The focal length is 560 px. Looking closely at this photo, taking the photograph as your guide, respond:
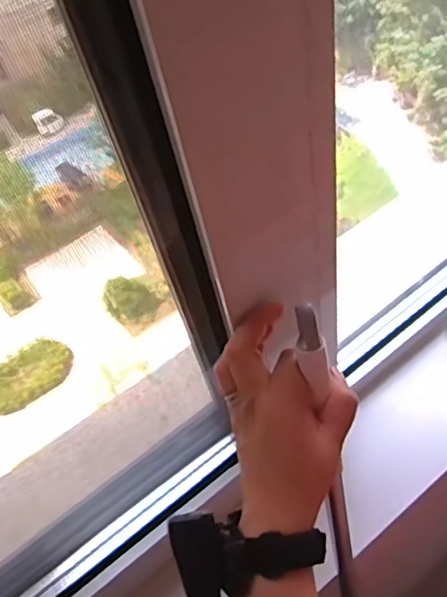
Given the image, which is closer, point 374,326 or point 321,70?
point 321,70

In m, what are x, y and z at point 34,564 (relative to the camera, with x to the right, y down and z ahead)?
(-0.192, 0.274, 0.580)

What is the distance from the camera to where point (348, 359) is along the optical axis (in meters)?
0.750

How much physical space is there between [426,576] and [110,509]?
1714 mm

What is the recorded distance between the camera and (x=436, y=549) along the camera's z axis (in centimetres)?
185.2

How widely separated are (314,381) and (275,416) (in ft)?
0.119

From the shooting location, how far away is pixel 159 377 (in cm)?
78.6

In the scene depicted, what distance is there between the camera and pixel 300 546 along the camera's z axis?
361 mm

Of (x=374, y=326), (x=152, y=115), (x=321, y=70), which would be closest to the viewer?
(x=152, y=115)

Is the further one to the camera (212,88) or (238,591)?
(238,591)

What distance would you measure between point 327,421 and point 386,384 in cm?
37.7

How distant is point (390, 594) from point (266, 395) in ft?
6.286

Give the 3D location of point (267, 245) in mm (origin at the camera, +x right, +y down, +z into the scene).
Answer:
(30, -33, 370)

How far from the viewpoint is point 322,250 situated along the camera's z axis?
43.3 centimetres

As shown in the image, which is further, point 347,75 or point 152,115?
point 347,75

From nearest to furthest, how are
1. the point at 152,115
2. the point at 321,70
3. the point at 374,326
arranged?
the point at 152,115, the point at 321,70, the point at 374,326

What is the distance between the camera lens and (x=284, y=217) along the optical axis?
0.366 metres

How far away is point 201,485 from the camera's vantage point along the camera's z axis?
0.572 meters

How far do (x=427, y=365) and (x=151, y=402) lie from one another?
14.48 inches

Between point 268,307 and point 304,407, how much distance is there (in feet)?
0.245

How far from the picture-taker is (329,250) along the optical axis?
440 millimetres

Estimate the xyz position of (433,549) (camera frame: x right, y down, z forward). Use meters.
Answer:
(0.741, 0.885, 1.856)

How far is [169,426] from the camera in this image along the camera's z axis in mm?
720
